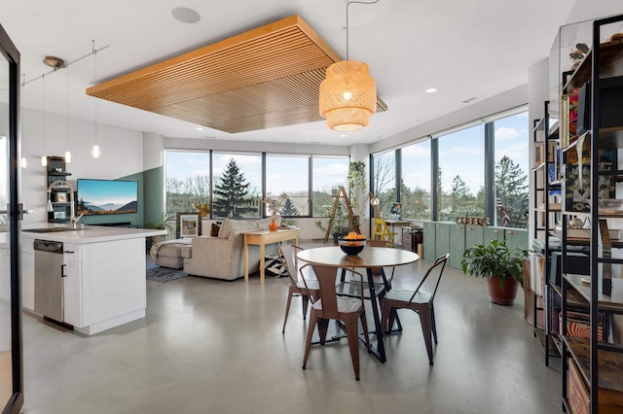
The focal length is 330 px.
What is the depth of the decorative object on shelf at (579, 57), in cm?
200.4
